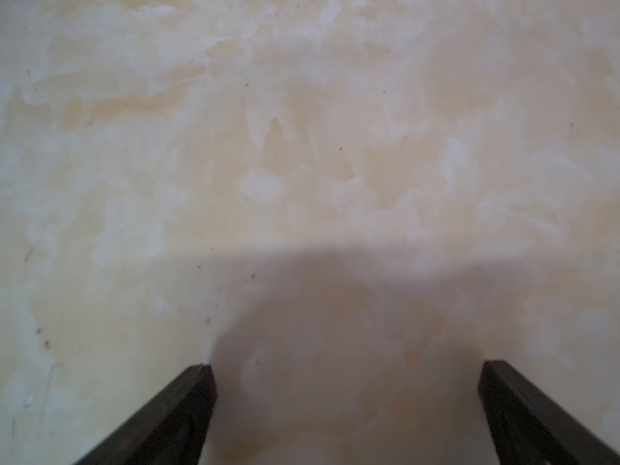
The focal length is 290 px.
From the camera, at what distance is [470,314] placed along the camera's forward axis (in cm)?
10.2

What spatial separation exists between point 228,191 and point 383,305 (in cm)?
7.3

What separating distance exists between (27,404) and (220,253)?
0.079 metres

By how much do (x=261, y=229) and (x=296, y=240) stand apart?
0.047ft

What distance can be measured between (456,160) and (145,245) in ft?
0.415

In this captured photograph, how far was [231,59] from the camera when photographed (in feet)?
0.431

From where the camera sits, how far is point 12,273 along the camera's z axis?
0.403 ft

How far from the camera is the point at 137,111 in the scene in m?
0.131

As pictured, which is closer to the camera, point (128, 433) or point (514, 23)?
point (128, 433)

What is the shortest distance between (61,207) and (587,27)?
0.781 ft

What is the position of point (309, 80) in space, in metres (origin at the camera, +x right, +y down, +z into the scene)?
(0.000, -0.062, 0.126)

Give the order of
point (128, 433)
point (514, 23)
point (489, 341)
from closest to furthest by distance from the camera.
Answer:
point (128, 433), point (489, 341), point (514, 23)

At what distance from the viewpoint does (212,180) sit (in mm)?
122

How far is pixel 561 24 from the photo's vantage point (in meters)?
0.119

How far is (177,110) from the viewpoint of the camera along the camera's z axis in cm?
12.9

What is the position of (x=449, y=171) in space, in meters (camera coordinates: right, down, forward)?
(0.057, -0.023, 0.112)

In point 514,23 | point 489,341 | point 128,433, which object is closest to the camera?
point 128,433

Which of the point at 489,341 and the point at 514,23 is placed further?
the point at 514,23

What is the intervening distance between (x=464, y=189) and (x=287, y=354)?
0.090 metres

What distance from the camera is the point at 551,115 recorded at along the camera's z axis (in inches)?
4.39

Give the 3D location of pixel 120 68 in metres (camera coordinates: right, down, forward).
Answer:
(-0.082, -0.068, 0.136)

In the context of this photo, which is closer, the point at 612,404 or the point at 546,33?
the point at 612,404

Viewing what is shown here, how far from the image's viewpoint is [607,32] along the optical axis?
0.116m
